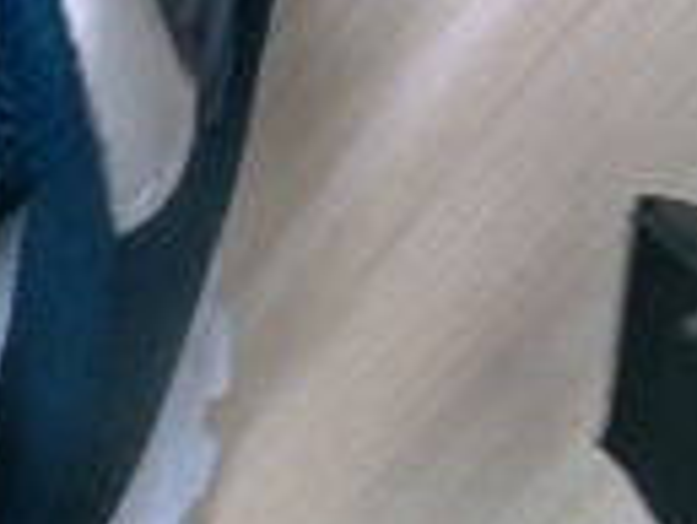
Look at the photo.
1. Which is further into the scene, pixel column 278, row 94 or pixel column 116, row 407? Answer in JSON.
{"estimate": "pixel column 278, row 94"}
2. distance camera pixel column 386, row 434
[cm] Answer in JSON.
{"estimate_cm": 17.4}
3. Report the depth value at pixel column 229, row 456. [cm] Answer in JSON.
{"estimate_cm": 17.3}
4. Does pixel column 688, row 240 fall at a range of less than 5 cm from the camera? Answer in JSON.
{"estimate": false}
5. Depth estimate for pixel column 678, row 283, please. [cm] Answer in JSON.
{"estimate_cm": 9.7}
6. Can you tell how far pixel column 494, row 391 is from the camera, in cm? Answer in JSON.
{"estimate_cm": 17.3}
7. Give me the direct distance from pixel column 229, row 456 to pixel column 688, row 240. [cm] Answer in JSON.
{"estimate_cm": 9.2}
